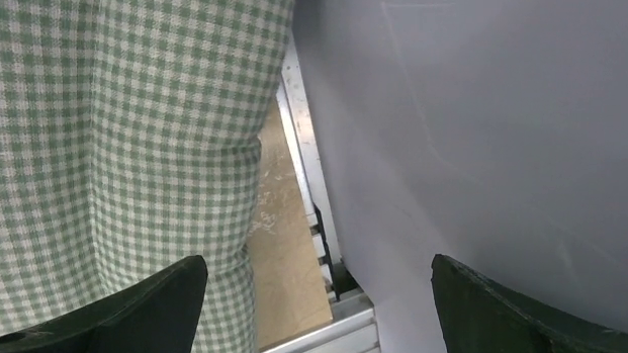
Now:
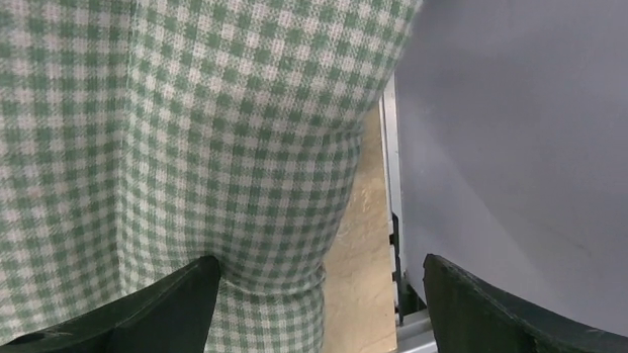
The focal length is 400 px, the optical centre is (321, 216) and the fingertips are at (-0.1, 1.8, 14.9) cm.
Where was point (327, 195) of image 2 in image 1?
[233, 191]
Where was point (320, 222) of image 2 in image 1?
[232, 211]
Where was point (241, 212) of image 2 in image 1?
[174, 204]
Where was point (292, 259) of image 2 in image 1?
[217, 239]
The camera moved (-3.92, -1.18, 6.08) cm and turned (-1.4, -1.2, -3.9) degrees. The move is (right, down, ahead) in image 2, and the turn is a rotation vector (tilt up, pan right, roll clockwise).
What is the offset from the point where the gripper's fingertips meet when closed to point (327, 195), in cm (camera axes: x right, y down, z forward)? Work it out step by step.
Same point in image 1: (233, 191)
Lens distortion: small
Without the rotation = (233, 191) rotated by (1.4, 1.2, 3.9) degrees = (244, 176)
Parallax in x = 244 - 327 = -83 px
Pixels from centre = 244 - 321 = -77 px
Depth = (focal length * move right - pixels from centre * move ahead) / parallax = (400 * (-3.92) - (-77) * 6.08) / (-83) = (-1568 - (-468.16)) / (-83) = -1099.84 / (-83) = 13.3 cm
Right of the camera = (x - centre x) * depth / focal length = (327 - 321) * 13.3 / 400 = 0.2 cm
Down from the camera = (y - centre y) * depth / focal length = (195 - 216) * 13.3 / 400 = -0.7 cm
Offset = (right, down, depth) - fingertips = (0.2, -0.7, 13.3) - (-0.1, 1.8, 14.9) = (0.3, -2.5, -1.6) cm
Would the fingertips close on that exact spot? no
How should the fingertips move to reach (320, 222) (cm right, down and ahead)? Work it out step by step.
Same point in image 1: (232, 211)
Lens distortion: small
Without the rotation = (232, 211) rotated by (1.4, 1.2, 3.9) degrees = (242, 196)
Parallax in x = 242 - 320 = -78 px
Pixels from centre = 242 - 321 = -79 px
Depth = (focal length * move right - pixels from centre * move ahead) / parallax = (400 * (-3.92) - (-79) * 6.08) / (-78) = (-1568 - (-480.32)) / (-78) = -1087.68 / (-78) = 13.9 cm
Right of the camera = (x - centre x) * depth / focal length = (320 - 321) * 13.9 / 400 = 0.0 cm
Down from the camera = (y - centre y) * depth / focal length = (222 - 216) * 13.9 / 400 = 0.2 cm
Offset = (right, down, depth) - fingertips = (0.0, 0.2, 13.9) - (-0.1, 1.8, 14.9) = (0.1, -1.6, -1.0) cm
Would the fingertips close on that exact spot? maybe
